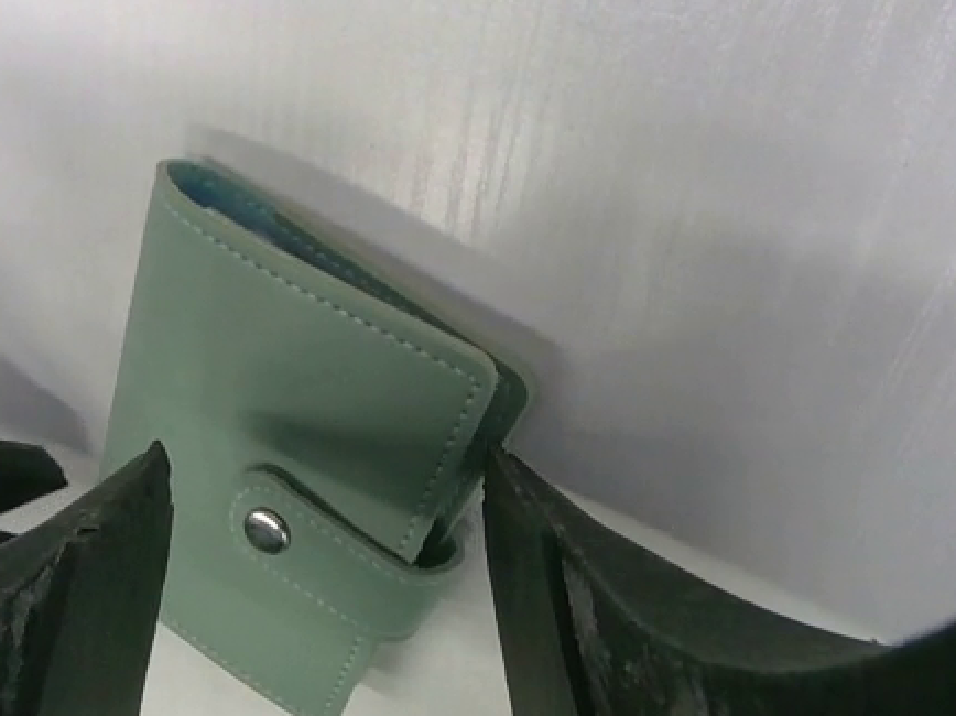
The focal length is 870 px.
how far do I still have to push forward to be even with the card holder @ x=327, y=419
Measure in cm. Digits only.

0.9

